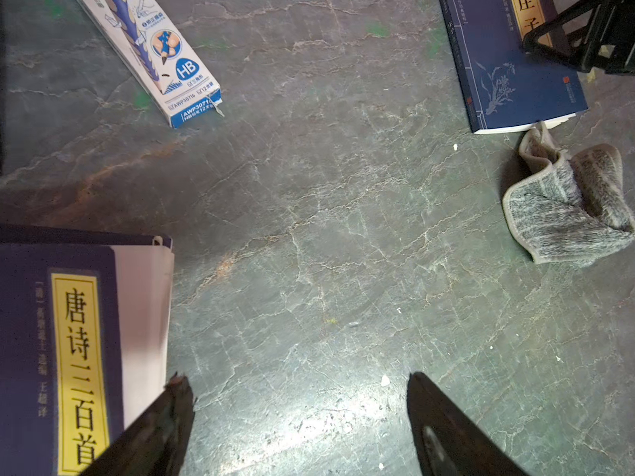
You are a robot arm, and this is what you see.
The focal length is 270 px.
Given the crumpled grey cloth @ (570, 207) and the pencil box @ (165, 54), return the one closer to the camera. The pencil box is in front.
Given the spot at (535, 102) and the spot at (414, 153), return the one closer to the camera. The spot at (414, 153) is in front.
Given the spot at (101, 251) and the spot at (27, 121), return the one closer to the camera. The spot at (101, 251) is in front.
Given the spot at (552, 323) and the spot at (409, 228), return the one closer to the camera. The spot at (409, 228) is in front.
